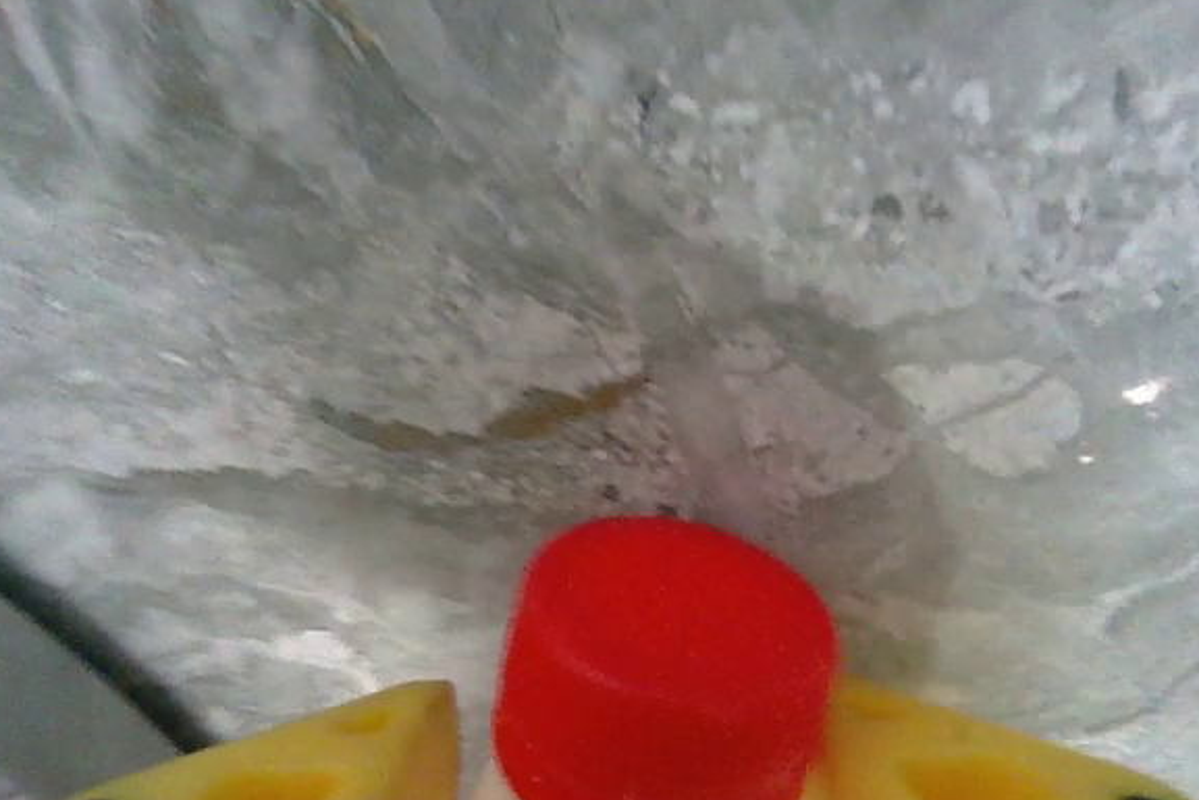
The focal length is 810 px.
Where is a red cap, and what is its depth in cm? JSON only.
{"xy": [674, 655], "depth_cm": 7.3}
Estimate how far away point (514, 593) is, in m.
0.099
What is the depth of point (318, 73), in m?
0.076
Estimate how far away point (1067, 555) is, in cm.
7.9
